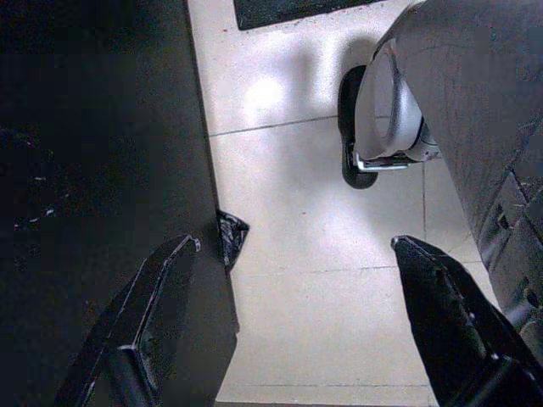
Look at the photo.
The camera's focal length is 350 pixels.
How far back from the lens is pixel (521, 131), in cm?
Answer: 10.2 cm
How far back from the lens is pixel (333, 93), in cm?
Answer: 56.7 cm
How far back from the lens is the pale tiled floor at (313, 281), in cm?
Answer: 69.6 cm
How far back from the lens is pixel (300, 34), in cm?
Answer: 54.3 cm
How far back from the lens is pixel (289, 143), in cm?
Answer: 60.6 cm
How far back from the lens is pixel (448, 271), in cm?
Answer: 8.2 cm
Depth of pixel (310, 309) from the viewer, in cm?
Answer: 72.3 cm
